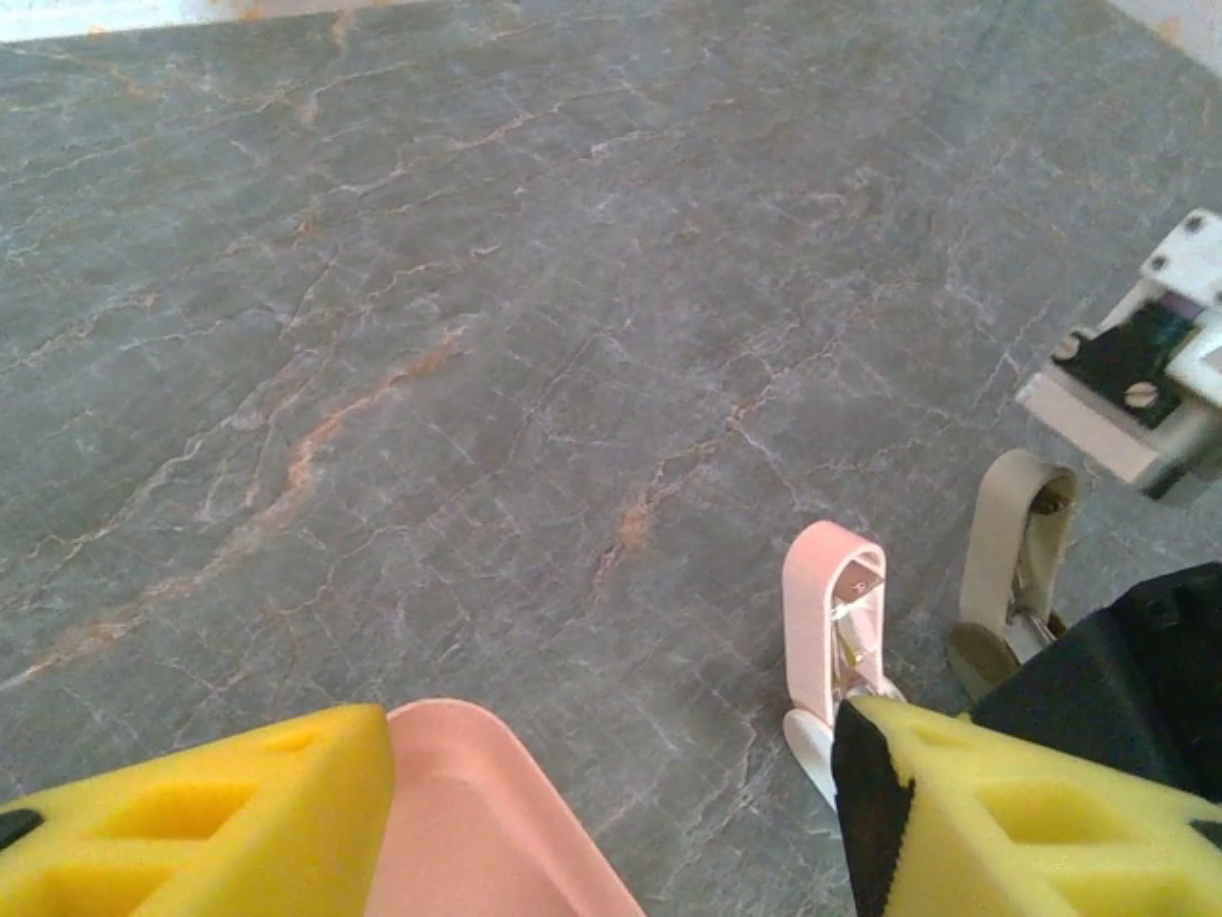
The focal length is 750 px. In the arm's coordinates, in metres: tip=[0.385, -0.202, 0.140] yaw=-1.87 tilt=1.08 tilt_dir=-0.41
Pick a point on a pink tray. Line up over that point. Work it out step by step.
Pink tray: at (485, 841)
Spot straight below the gripper: (530, 866)
Gap right in the image: about -0.013 m
Gap up in the image: about 0.007 m
Image right, in the arm's axes = (cos(yaw), sin(yaw)) = (cos(-1.87), sin(-1.87)) = (-0.295, -0.956)
Image up, in the arm's axes = (-sin(yaw), cos(yaw)) = (0.956, -0.295)
Move = gap right * image right + gap up * image up = -0.013 * (-0.295, -0.956) + 0.007 * (0.956, -0.295) = (0.011, 0.010) m
New position = tip + move = (0.385, -0.202) + (0.011, 0.010) = (0.396, -0.192) m
Length of the move = sqrt(0.011^2 + 0.010^2) = 0.015 m
Lined up before the move (within 0.02 m)? 0.015 < 0.02, so yes
